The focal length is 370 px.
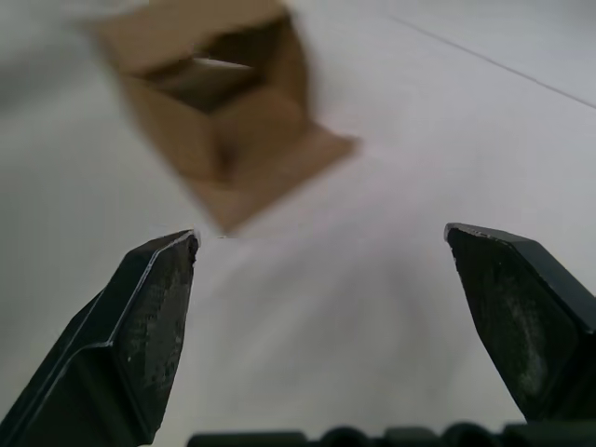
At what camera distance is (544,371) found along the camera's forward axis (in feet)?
0.21

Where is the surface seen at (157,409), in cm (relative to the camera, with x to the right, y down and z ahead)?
(-2.8, 3.7, 7.0)

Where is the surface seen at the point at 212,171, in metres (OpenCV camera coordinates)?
(-0.049, -0.028, 0.205)

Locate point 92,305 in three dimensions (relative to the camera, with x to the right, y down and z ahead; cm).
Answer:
(-3.6, 1.5, 6.3)

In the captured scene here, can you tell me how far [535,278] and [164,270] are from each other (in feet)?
0.24

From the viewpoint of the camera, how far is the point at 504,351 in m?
0.08

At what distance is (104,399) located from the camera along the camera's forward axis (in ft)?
0.20

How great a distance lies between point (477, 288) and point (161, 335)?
7.3 cm

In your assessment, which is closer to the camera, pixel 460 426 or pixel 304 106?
pixel 460 426

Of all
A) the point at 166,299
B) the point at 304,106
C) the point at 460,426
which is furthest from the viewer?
the point at 304,106

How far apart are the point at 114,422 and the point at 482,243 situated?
85mm

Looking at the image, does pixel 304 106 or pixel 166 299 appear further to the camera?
pixel 304 106

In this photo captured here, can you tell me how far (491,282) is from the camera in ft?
0.27

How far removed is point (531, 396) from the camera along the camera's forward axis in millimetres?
68

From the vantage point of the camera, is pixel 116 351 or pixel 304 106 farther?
pixel 304 106

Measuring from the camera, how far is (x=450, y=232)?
0.11 metres

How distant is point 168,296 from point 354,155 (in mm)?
174

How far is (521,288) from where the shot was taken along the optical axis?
70 mm

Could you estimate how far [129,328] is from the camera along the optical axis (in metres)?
0.06

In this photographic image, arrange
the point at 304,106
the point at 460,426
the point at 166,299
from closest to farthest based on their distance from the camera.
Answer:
the point at 460,426 < the point at 166,299 < the point at 304,106

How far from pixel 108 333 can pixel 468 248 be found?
0.273 feet

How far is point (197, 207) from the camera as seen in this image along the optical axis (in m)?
0.21
